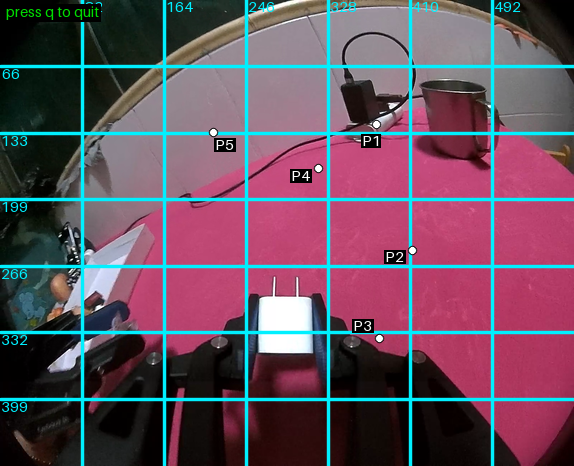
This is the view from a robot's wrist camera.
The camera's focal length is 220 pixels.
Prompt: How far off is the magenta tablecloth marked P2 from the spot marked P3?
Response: 76 mm

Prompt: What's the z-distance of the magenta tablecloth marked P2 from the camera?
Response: 155 mm

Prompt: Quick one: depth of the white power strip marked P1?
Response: 287 mm

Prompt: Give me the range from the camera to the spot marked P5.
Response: 386 mm

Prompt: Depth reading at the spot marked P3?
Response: 123 mm

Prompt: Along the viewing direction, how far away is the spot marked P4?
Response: 304 mm

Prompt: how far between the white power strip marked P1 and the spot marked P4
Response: 123 mm

